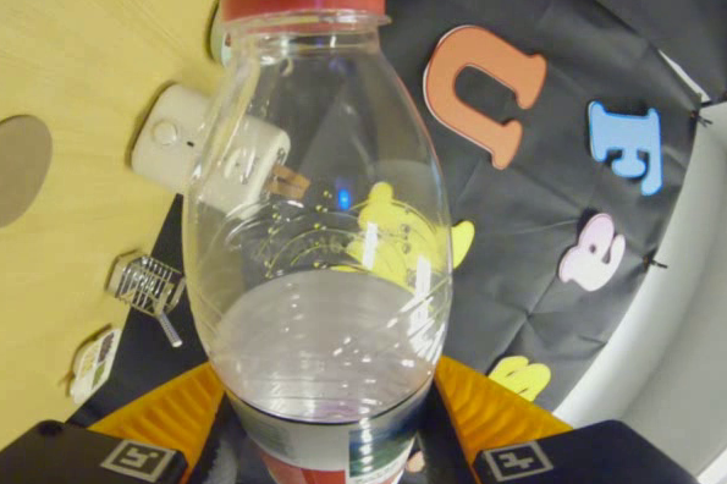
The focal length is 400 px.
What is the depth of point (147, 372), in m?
0.757
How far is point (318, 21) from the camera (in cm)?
7.6
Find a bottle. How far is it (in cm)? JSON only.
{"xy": [315, 207], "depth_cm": 7.7}
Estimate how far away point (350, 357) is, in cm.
8.3
